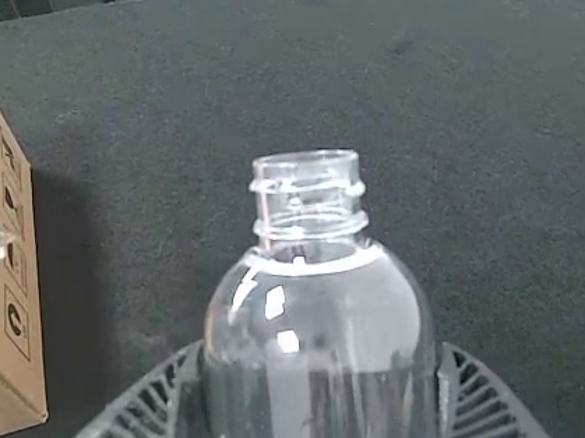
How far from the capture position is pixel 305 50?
13.74 inches

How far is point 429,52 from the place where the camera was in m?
0.34

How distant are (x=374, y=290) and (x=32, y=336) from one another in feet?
0.61

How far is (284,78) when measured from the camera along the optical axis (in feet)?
1.11

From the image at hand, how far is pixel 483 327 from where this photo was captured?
245 mm

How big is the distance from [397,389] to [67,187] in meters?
0.24

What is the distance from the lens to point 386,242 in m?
0.27

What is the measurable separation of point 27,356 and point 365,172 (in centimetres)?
16.3

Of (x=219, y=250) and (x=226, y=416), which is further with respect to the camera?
(x=219, y=250)

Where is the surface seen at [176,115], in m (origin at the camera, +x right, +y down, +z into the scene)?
(-0.060, -0.053, 0.330)

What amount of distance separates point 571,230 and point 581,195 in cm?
2.0

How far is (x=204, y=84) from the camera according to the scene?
1.122 ft

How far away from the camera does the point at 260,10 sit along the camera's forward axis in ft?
1.22

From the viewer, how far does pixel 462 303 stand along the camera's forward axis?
0.825 feet

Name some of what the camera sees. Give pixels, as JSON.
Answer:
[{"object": "clear bottle", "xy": [320, 346]}]

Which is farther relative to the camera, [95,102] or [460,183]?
[95,102]

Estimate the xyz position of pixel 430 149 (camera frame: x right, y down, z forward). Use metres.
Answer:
(0.065, -0.032, 0.300)

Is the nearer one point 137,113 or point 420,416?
point 420,416
